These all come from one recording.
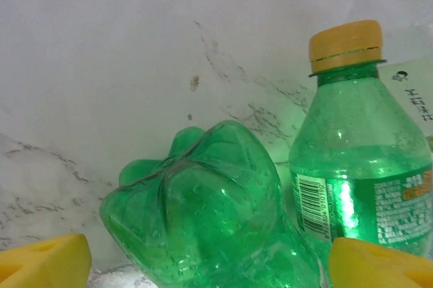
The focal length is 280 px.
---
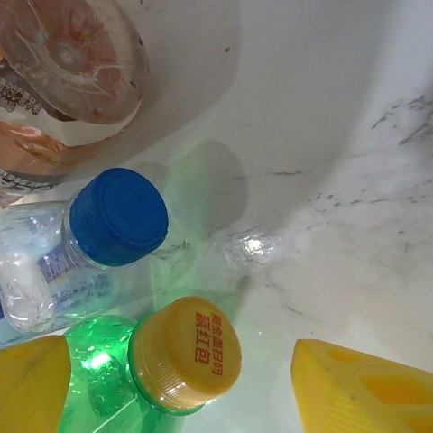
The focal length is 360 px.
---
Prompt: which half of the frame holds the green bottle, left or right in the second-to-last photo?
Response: Right

